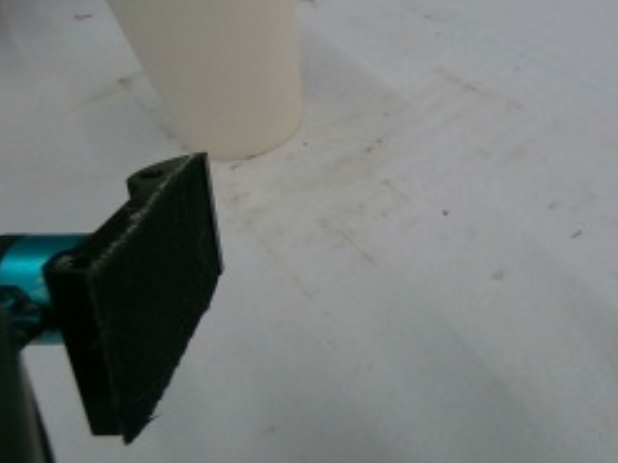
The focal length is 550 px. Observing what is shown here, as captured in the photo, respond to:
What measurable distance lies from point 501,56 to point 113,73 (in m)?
0.19

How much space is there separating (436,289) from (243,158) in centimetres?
9.9

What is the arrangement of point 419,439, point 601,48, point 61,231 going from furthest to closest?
1. point 601,48
2. point 61,231
3. point 419,439

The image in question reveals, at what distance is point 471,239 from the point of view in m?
0.18

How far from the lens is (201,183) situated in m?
0.10

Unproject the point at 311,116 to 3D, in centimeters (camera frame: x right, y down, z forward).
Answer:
(0.2, -5.0, 23.8)

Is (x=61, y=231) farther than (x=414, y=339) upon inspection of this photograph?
Yes

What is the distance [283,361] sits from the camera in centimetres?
15.7

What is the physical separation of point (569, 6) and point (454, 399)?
0.24 meters

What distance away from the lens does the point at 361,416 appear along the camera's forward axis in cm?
14.2

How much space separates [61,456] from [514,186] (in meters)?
0.16

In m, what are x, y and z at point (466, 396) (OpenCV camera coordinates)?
(0.042, 0.043, 0.140)

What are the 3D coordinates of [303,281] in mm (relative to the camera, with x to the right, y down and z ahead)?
(-1, 16, 176)

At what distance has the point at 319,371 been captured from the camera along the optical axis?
0.503ft

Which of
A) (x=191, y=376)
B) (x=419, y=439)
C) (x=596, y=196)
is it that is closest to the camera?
(x=419, y=439)

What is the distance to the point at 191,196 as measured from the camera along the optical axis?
9.9cm

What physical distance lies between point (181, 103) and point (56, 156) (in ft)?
0.23

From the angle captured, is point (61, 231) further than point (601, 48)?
No

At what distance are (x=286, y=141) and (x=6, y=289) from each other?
15.7 cm

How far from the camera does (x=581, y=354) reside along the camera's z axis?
0.467 feet

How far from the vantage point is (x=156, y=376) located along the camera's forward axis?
0.286 feet

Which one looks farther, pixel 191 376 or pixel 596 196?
pixel 596 196

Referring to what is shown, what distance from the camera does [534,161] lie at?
0.20 meters
